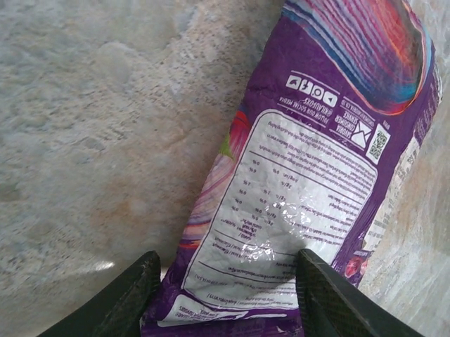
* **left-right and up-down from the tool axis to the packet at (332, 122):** 1 inch right and 2 inches up
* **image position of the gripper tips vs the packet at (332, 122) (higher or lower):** lower
